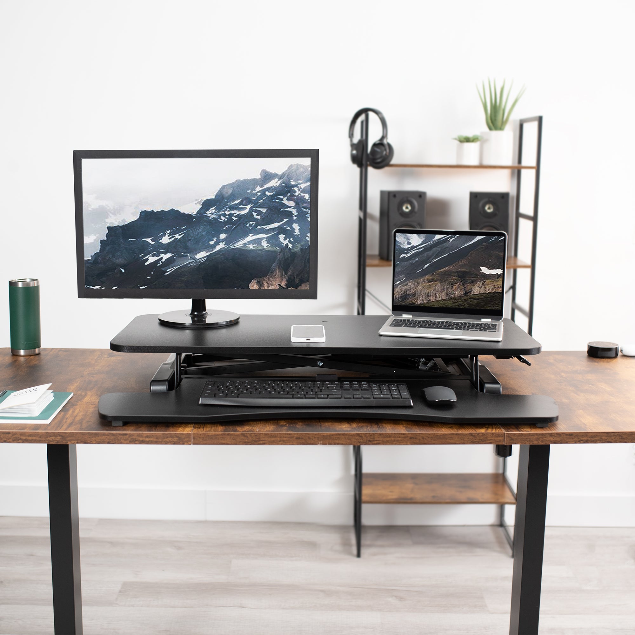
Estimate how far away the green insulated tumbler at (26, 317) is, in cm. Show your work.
Edge pixels: (23, 278), (26, 355)
Actual size parallel to the image plane ≈ 22.9 cm
Size in the image = √((26 - 23)² + (355 - 278)²) = 77 px
Focal length ≈ 680 px
Distance = focal length · actual size / size in the image = 680 · 22.9 / 77 = 202.2 cm
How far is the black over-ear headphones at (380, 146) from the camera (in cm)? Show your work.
Edge pixels: (372, 108), (372, 167)
Actual size parallel to the image plane ≈ 21.2 cm
Size in the image = 167 - 108 = 59 px
Distance = focal length · actual size / size in the image = 680 · 21.2 / 59 = 244.3 cm
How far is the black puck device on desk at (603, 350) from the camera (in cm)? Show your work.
Edge pixels: (587, 349), (619, 351)
Actual size parallel to the image plane ≈ 9.9 cm
Size in the image = √((619 - 587)² + (351 - 349)²) = 32 px
Distance = focal length · actual size / size in the image = 680 · 9.9 / 32 = 210.4 cm
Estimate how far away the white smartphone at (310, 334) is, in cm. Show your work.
Edge pixels: (290, 333), (325, 333)
Actual size parallel to the image plane ≈ 8.9 cm
Size in the image = 325 - 290 = 35 px
Distance = focal length · actual size / size in the image = 680 · 8.9 / 35 = 172.9 cm
